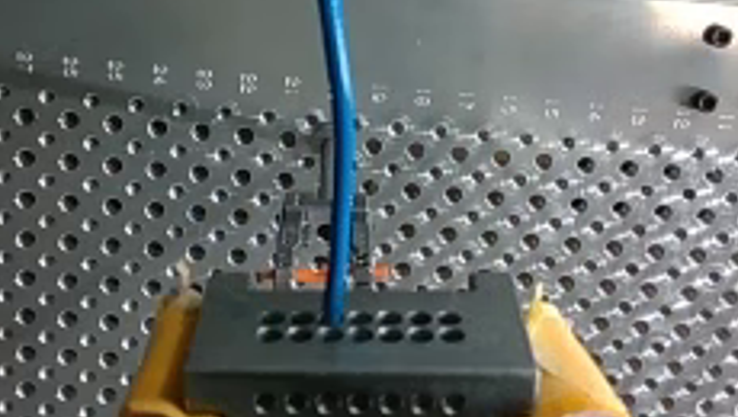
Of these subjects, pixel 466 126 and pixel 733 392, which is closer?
pixel 466 126

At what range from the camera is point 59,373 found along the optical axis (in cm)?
47.8

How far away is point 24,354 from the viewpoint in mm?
477

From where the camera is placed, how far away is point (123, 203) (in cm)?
45.2

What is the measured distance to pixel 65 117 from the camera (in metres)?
0.44

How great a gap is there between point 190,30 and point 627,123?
0.20 metres

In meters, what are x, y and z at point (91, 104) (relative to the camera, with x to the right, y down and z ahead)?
(-0.127, -0.048, 0.439)

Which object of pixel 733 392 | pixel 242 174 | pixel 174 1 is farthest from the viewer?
pixel 733 392

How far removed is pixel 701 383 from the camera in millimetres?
492

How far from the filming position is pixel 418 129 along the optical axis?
0.45 metres

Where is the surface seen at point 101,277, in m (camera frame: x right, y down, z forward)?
(-0.129, 0.033, 0.463)

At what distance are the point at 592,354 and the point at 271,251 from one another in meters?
0.17

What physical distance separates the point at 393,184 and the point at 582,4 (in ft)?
0.38

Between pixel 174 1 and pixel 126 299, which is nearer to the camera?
pixel 174 1

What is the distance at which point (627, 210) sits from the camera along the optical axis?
46.3cm

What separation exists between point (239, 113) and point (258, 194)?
0.130 ft

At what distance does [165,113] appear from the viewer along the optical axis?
439mm
